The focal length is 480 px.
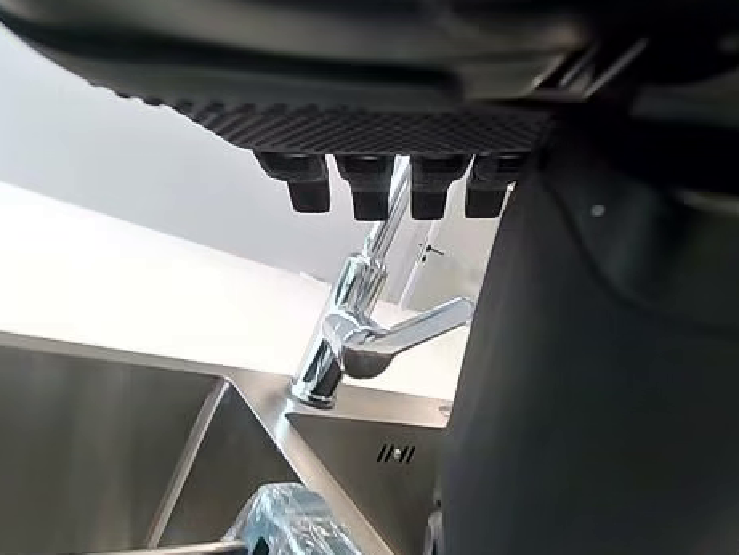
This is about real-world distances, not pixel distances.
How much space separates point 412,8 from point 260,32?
0.64 inches

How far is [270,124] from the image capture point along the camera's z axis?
0.264 feet

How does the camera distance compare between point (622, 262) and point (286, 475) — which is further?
point (286, 475)

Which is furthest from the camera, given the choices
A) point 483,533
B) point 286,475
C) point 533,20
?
point 286,475

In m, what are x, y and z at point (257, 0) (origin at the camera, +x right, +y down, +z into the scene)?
(-0.011, -0.027, 0.048)

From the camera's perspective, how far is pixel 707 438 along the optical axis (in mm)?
50

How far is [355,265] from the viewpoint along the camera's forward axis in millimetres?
457

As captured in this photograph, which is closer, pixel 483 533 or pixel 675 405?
pixel 675 405

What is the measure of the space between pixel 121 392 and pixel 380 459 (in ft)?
0.814

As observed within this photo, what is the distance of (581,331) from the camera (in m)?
0.055

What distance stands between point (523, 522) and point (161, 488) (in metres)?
0.417

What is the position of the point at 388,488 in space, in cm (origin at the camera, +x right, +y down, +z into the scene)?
(2.1, 22.0, 50.4)

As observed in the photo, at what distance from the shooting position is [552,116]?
6.5cm

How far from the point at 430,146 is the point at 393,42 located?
35 mm

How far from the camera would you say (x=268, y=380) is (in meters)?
0.448

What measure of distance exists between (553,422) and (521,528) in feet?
0.057

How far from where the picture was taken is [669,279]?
4.6 centimetres

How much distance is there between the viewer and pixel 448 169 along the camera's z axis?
0.111 metres

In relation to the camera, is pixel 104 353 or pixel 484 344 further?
pixel 104 353

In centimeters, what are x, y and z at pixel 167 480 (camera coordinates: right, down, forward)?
(-16.5, 16.7, 41.0)

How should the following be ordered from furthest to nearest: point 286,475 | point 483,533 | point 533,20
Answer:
point 286,475 → point 483,533 → point 533,20

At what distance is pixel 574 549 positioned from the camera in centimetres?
6.1

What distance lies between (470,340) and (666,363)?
0.033m
